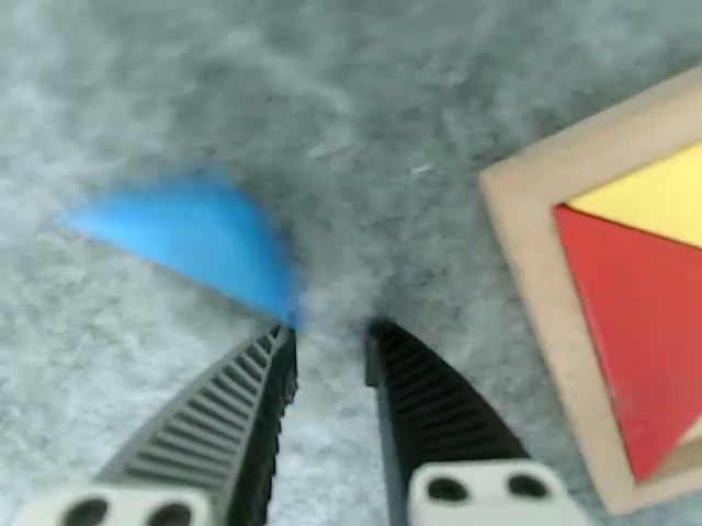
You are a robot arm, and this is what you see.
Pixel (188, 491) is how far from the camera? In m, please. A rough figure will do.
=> 0.07 meters
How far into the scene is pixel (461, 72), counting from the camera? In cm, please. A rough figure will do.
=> 9 centimeters
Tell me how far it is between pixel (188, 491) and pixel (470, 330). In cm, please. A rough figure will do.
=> 8 centimeters
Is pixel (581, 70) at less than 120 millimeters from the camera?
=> Yes
